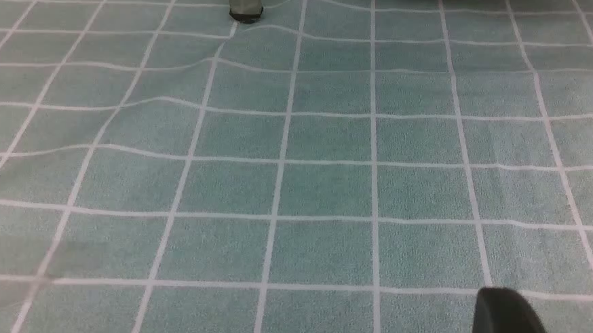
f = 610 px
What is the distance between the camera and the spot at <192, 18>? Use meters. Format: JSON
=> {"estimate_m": 0.426}
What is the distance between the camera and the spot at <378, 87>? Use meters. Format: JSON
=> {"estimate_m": 0.363}
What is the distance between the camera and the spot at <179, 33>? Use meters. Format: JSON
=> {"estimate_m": 0.412}
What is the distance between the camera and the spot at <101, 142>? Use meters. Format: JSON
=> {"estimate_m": 0.334}
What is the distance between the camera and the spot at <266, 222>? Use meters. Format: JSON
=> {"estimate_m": 0.290}
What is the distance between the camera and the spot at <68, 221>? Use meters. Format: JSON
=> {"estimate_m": 0.296}
